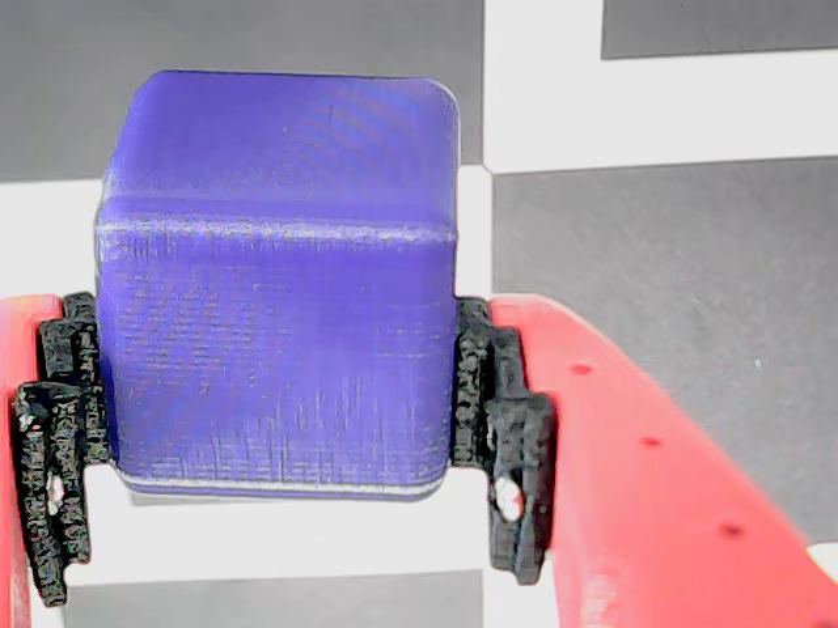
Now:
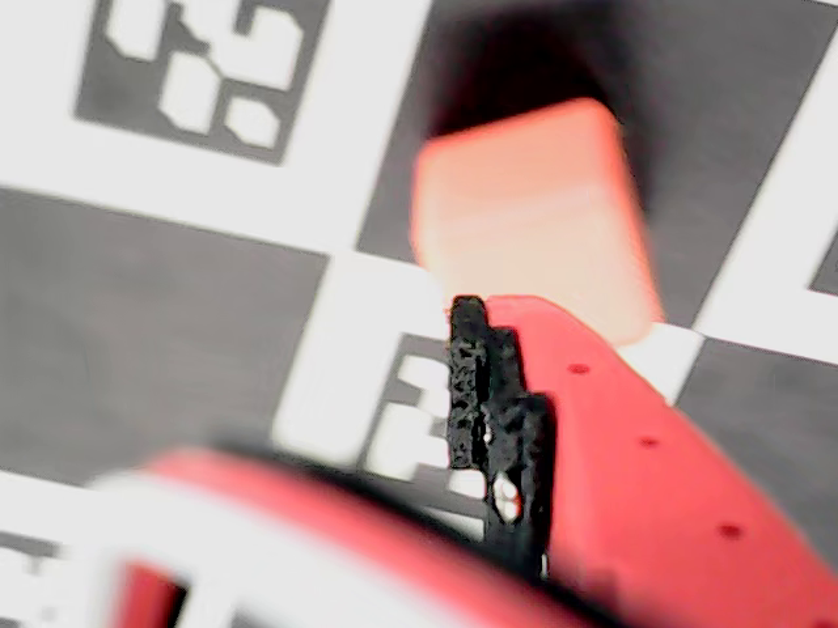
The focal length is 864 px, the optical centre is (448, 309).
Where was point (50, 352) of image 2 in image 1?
out of view
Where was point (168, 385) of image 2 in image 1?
out of view
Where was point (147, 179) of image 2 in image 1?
out of view
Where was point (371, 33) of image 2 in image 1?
out of view
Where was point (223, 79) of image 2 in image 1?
out of view
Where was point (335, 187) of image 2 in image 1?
out of view
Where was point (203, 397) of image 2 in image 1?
out of view
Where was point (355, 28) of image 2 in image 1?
out of view
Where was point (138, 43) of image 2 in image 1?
out of view
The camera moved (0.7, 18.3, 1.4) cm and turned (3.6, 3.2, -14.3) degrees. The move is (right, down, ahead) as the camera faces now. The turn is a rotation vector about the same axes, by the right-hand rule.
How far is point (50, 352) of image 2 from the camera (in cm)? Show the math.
Same point in image 1: out of view, so can't triangulate
Depth: about 25.6 cm
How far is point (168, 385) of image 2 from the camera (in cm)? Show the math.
Same point in image 1: out of view, so can't triangulate
Depth: about 26.2 cm
